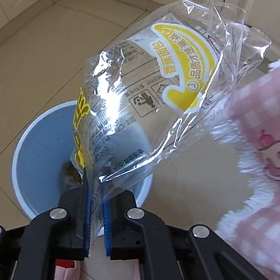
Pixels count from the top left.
Work out how far the bin seen at (27, 169) is from the camera's viewpoint. Report lengths in inches. Digits only.
14.1
Tell me which of the spot at pixel (179, 184) and the spot at pixel (78, 213) sits nearer to the lens.
spot at pixel (78, 213)
Between the spot at pixel (116, 8) and the spot at pixel (47, 170), which is further from where the shot was taken?
spot at pixel (116, 8)
Could you work out the distance between the spot at pixel (125, 216) and the bin seen at (27, 169), in inches? Digits only.
13.8
